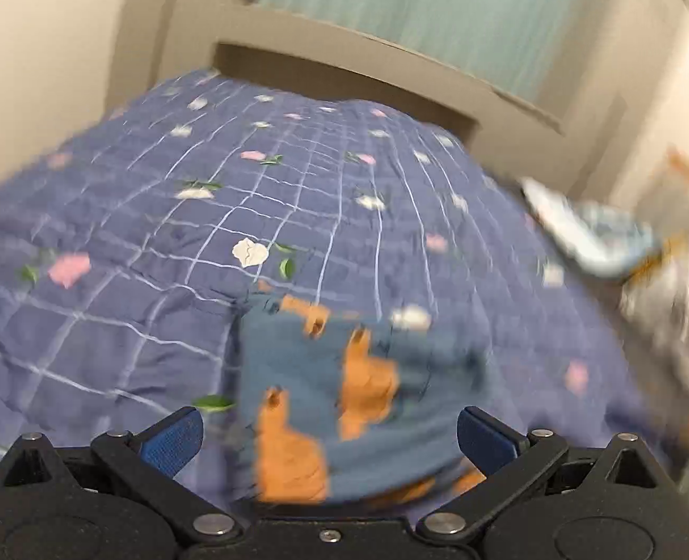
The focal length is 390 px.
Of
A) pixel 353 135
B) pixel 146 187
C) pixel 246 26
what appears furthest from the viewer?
pixel 246 26

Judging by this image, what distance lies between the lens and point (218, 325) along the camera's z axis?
33.7cm

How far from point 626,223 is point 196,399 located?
1.400 meters

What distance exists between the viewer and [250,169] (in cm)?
63.3

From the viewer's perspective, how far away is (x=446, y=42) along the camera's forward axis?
197.8cm

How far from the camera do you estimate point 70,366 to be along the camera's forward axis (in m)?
0.240

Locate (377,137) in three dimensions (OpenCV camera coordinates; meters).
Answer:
(0.093, -0.398, 1.052)

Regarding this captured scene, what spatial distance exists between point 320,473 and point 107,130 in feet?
2.386

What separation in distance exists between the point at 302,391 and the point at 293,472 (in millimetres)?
66

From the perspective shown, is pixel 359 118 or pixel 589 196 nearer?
pixel 359 118

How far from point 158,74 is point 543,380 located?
2.030 m

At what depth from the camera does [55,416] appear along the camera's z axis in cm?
20.5

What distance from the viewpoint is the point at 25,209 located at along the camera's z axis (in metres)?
0.361

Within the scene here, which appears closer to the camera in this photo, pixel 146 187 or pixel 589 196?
pixel 146 187

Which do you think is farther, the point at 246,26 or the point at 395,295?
the point at 246,26

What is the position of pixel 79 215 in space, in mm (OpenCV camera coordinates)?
(-312, -83, 389)

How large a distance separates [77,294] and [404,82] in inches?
71.45

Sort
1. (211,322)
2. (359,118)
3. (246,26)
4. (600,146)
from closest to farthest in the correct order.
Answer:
(211,322), (359,118), (246,26), (600,146)

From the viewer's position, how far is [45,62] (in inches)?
41.34

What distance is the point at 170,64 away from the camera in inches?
63.01

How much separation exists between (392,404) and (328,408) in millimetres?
50

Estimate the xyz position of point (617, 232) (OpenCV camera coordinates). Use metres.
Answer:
(0.938, -0.185, 1.116)

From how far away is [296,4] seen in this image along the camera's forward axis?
1.851 metres
